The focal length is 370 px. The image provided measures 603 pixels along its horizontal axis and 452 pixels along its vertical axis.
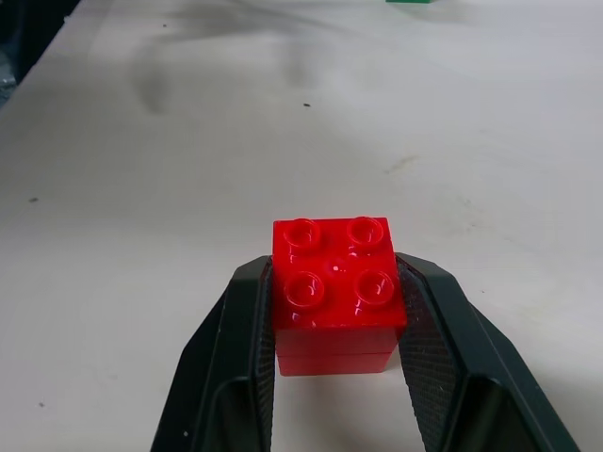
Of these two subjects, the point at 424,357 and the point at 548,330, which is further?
the point at 548,330

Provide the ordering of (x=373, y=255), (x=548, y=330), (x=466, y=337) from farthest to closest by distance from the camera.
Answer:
(x=548, y=330), (x=373, y=255), (x=466, y=337)

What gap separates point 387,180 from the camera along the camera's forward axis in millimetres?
159

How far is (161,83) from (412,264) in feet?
0.582

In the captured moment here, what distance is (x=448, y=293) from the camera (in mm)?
72

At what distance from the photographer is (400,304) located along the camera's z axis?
83 millimetres

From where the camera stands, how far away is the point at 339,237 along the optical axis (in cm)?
9.3

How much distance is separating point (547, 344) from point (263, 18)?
24.2 centimetres

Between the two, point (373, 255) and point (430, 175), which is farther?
point (430, 175)

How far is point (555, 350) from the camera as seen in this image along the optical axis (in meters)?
0.113

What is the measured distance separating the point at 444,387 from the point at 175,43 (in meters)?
0.239

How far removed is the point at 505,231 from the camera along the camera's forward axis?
143mm

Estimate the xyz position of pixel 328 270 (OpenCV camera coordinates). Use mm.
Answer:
(7, 11, 89)

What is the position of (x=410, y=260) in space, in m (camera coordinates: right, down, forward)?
(0.027, 0.008, 0.089)

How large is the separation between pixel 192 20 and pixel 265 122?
4.84 inches

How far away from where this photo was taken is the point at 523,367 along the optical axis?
6.1 cm

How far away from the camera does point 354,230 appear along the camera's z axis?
9.3 centimetres

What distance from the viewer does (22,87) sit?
0.208 meters

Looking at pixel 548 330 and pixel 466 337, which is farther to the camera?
pixel 548 330

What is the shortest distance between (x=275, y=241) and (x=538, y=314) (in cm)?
9.2

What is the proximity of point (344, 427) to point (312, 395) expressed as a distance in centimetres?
1.1

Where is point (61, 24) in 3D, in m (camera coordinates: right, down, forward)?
(-0.165, -0.142, 0.258)

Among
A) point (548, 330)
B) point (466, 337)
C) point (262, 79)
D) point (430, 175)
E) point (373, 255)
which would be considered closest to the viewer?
point (466, 337)
